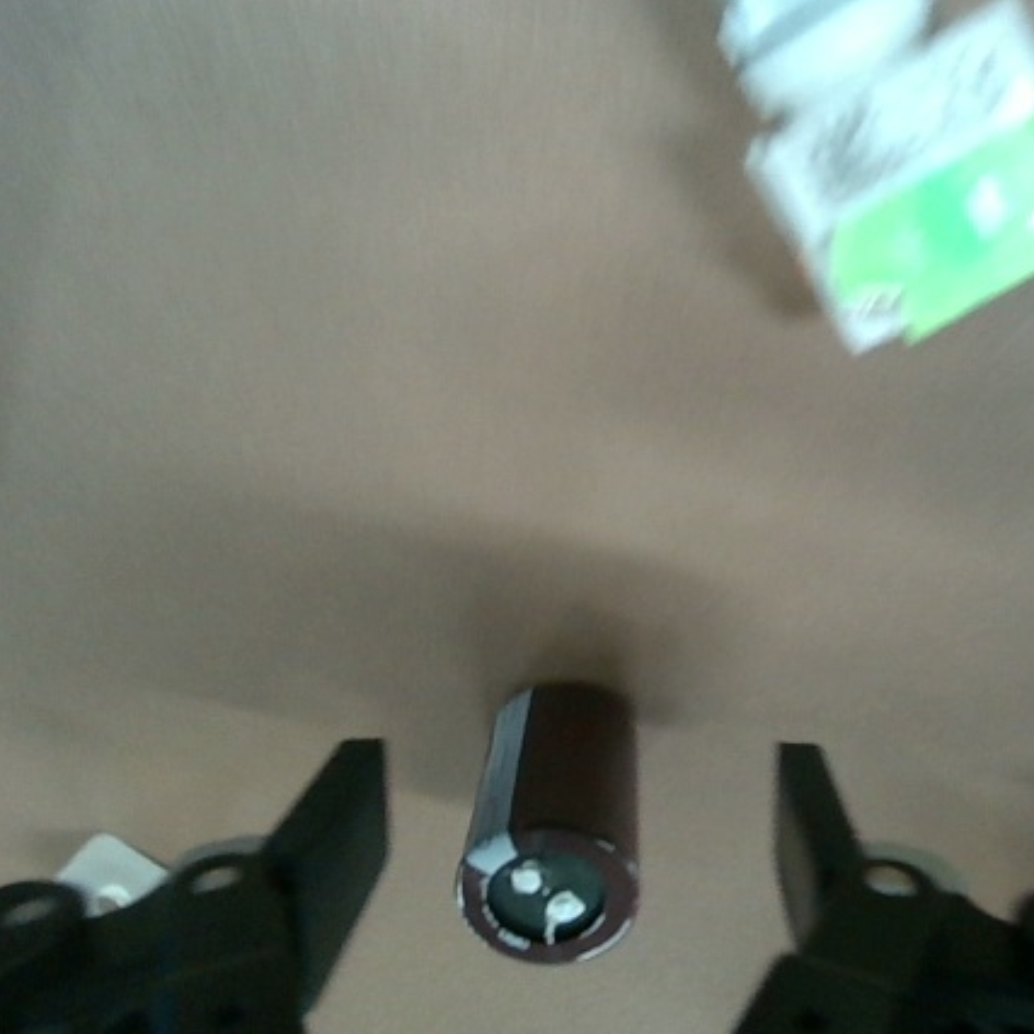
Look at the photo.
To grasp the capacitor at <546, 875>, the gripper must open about 3 centimeters.
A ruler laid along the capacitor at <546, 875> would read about 5 centimeters.
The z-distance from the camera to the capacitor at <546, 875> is 15 centimeters.
